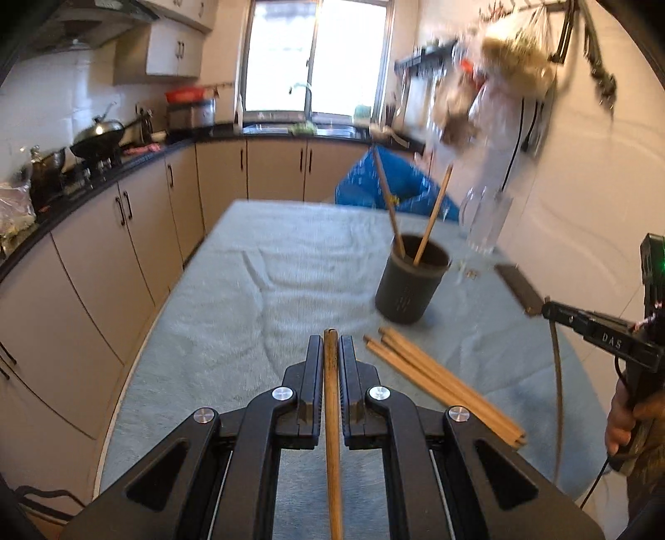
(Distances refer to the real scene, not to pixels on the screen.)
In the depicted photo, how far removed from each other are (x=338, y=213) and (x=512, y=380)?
0.504 meters

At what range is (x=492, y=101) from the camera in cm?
54.9

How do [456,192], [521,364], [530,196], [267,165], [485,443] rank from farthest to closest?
[267,165], [456,192], [530,196], [521,364], [485,443]

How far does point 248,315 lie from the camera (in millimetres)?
318

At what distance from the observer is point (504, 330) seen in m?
0.347

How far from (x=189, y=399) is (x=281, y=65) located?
227.5cm

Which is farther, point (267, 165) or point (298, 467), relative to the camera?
point (267, 165)

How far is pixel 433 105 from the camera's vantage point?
1028 mm

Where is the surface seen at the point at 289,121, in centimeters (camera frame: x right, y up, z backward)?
(-32.8, 120.0, -170.0)

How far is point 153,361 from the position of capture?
23.4 cm

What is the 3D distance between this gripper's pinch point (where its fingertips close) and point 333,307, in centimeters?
22.3

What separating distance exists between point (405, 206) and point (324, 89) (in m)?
1.623

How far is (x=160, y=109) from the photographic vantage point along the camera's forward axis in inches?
51.08

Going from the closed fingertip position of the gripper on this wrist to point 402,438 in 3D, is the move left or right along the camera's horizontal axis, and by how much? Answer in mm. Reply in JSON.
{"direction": "right", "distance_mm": 18}

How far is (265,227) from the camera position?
505 millimetres

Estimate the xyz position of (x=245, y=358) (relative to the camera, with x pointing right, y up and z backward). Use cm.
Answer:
(-9.7, -9.2, -26.7)

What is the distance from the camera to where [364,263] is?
444 mm

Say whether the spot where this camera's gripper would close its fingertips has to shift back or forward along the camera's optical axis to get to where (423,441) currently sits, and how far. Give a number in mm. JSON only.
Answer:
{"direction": "back", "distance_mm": 79}

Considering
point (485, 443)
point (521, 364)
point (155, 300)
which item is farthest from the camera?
point (155, 300)

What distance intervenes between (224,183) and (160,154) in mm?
547

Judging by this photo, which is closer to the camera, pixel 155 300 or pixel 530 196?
pixel 530 196

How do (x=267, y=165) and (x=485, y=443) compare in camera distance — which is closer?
(x=485, y=443)

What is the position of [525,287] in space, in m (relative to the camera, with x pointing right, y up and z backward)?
(0.424, -0.023, -0.440)

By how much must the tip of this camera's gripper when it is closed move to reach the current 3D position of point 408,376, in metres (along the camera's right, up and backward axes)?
(0.089, -0.081, -0.139)

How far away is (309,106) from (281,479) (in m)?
2.100

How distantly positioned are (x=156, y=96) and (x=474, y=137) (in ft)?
6.821

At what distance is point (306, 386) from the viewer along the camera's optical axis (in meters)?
0.079
